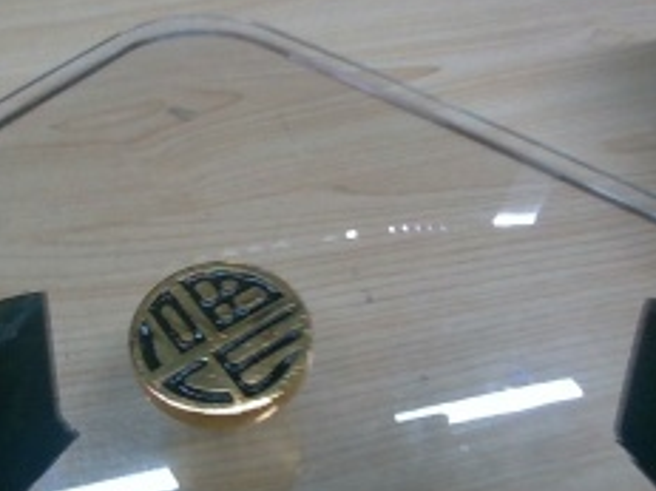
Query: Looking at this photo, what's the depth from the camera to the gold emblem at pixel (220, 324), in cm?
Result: 11.1 centimeters.
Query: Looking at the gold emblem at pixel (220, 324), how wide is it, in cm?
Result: 3.1 centimeters.
